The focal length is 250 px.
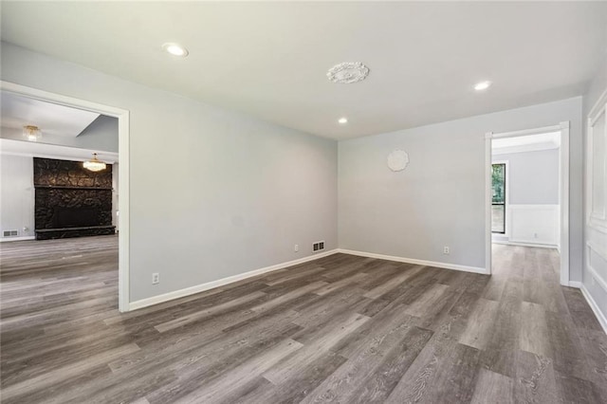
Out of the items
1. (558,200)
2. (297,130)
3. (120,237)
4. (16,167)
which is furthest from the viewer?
(16,167)

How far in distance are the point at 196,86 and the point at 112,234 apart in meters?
9.14

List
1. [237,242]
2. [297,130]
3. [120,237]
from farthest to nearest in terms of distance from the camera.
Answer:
1. [297,130]
2. [237,242]
3. [120,237]

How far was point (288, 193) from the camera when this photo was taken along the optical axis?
15.3ft

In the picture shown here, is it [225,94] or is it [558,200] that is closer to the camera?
[225,94]

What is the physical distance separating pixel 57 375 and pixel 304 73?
317 cm

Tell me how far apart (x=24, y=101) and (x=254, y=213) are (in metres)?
3.66

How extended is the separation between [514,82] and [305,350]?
3551 millimetres

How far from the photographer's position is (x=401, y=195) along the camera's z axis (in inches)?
192

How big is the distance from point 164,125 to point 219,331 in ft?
7.94

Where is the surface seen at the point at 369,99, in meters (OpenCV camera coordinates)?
(0.86, -1.34, 3.30)

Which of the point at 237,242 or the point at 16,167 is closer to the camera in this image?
the point at 237,242

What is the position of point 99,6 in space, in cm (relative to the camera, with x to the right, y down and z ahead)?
(-138, -132, 171)

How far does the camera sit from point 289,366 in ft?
5.96

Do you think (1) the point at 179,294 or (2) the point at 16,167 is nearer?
(1) the point at 179,294

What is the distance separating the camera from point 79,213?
29.4ft

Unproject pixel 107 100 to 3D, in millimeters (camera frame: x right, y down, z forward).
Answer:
(-2049, -1067, 2650)

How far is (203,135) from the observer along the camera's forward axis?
3436 mm

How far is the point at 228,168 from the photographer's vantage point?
12.2 feet

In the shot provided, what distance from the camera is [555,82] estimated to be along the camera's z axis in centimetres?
287

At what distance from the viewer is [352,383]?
1.64 metres

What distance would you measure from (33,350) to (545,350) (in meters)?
4.08

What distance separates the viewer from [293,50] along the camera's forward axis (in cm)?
222
